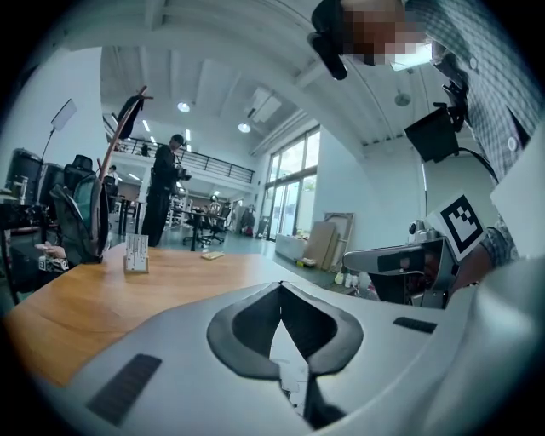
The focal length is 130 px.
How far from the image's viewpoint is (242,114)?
421.7 centimetres

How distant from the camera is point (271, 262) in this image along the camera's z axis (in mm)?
864

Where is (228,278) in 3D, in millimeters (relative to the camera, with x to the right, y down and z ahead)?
(-216, 261, 516)

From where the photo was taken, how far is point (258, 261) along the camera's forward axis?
83.4cm

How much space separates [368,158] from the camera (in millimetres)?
2245

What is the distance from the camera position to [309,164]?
3921mm

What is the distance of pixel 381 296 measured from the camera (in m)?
0.148

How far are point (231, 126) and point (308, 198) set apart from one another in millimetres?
4832

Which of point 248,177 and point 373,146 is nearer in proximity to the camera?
point 373,146

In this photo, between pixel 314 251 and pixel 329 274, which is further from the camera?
pixel 314 251

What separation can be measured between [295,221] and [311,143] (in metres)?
2.745

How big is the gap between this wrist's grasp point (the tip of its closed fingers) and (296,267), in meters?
2.477

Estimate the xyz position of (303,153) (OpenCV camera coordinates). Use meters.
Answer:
(0.889, -2.252, 4.155)

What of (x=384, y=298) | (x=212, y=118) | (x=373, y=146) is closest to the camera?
(x=384, y=298)

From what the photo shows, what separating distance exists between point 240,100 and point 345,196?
4.739 metres

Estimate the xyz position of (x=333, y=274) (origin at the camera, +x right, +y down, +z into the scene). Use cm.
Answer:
(104.0, 105.6, 220.4)

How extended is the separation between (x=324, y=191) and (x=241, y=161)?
4.605 meters

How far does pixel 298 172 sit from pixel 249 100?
3.151m

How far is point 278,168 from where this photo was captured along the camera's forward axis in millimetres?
5315

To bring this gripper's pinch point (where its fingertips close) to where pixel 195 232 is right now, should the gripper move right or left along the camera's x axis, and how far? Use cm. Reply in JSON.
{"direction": "left", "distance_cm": 120.2}

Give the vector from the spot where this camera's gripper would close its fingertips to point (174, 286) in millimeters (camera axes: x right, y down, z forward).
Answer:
(-358, 179, 230)

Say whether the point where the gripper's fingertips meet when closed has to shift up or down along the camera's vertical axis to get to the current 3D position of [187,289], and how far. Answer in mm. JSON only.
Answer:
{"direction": "down", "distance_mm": 186}

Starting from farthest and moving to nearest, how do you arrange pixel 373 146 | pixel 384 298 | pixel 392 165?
pixel 373 146 → pixel 392 165 → pixel 384 298

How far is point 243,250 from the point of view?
2.918 metres

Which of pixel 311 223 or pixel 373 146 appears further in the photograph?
pixel 311 223

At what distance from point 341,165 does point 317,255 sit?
2.170m

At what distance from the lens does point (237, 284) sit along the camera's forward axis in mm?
475
